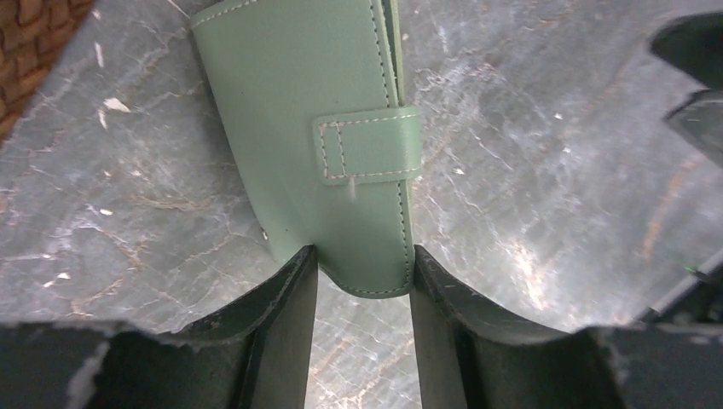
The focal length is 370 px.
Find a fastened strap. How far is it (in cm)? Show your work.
Pixel: (367, 142)
Endpoints: (315, 152), (420, 141)
Apparent size = sqrt((420 - 315)**2 + (152 - 141)**2) = 106 px
True size ~ 3.4 cm
Depth = focal length * true size / apparent size = 370 * 3.4 / 106 = 11.9 cm
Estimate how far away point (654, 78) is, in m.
0.24
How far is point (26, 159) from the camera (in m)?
0.13
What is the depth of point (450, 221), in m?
0.21
